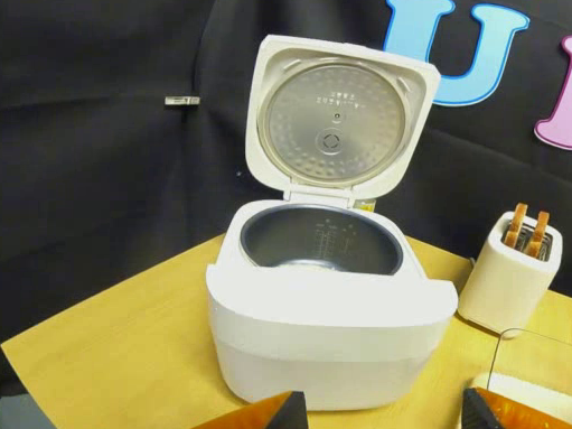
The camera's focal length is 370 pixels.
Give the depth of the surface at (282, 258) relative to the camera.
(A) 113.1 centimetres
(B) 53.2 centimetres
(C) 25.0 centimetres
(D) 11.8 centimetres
(B) 53.2 centimetres
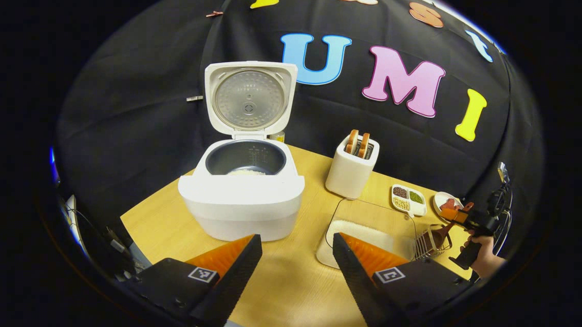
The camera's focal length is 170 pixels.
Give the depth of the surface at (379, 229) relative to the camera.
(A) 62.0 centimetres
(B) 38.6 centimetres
(B) 38.6 centimetres
